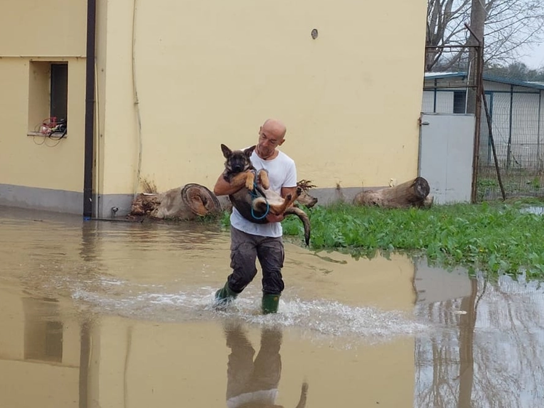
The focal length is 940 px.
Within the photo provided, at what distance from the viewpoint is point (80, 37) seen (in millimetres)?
15303

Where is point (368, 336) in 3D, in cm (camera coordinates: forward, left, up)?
(768, -79, -108)

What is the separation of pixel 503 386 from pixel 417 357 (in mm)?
829

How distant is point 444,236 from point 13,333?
271 inches

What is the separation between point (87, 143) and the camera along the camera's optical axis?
1501cm

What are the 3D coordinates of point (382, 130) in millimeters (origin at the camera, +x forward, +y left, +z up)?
(18722, -2197, 1457)

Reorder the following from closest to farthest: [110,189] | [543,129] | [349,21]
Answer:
[110,189], [349,21], [543,129]

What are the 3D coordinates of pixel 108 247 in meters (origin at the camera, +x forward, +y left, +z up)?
(11.97, 2.10, -0.56)

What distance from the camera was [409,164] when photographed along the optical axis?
62.9 ft

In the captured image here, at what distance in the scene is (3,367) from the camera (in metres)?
6.39

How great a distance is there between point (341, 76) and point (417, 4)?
252 centimetres

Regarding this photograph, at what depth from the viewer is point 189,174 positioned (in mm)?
15888

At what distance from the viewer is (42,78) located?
53.3 ft

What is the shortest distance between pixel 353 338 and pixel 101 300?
2.49 m

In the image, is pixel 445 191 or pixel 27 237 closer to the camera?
pixel 27 237

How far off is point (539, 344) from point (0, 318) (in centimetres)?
445

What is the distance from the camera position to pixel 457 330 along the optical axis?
26.5 ft

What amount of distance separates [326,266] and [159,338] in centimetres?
411

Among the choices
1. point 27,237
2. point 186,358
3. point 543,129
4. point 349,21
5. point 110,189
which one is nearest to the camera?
point 186,358

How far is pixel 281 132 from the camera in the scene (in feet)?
25.0

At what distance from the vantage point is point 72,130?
1551 centimetres

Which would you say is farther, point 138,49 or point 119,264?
point 138,49

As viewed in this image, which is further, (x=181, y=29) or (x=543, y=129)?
(x=543, y=129)
